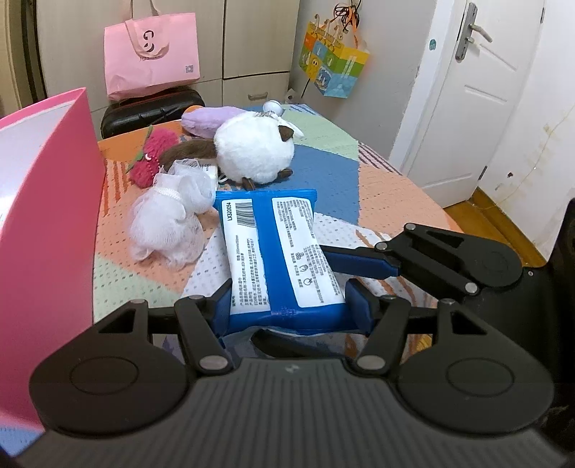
Along the camera's viewing axis, the surface at (203, 290) is 0.185 meters out.
From the viewpoint of this photo, the surface at (441, 203) is 1.276 meters away.
The distance from the camera to the surface at (91, 162) is 0.211 meters.
Of the surface at (362, 58) and the surface at (458, 131), the camera is closer to the surface at (362, 58).
